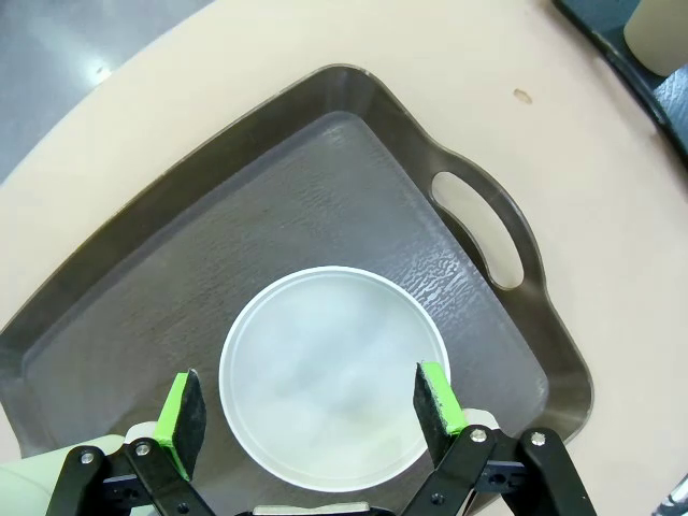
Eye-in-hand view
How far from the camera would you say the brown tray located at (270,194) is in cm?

~25.3 cm

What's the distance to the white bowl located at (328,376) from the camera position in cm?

~22.4 cm

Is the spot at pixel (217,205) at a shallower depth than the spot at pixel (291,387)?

No

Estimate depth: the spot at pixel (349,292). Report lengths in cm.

~20.0 cm

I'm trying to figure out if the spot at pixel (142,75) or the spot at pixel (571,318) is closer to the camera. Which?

The spot at pixel (571,318)

